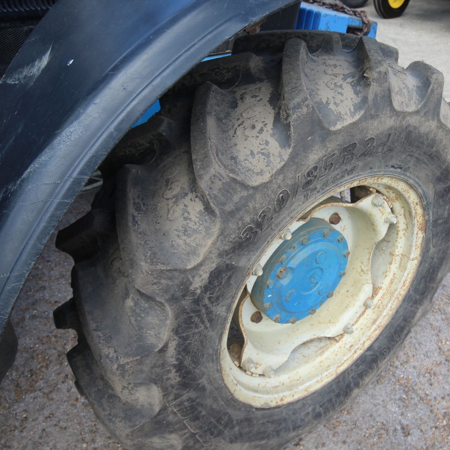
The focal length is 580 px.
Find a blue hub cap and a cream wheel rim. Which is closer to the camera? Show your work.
Blue hub cap: at (302, 272), depth ≈ 136.3 cm
Cream wheel rim: at (342, 309), depth ≈ 162.3 cm
Depths: 136.3 < 162.3
Closer to the camera: blue hub cap
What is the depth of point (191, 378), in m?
1.134
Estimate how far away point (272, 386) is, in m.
1.449
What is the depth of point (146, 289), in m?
0.994
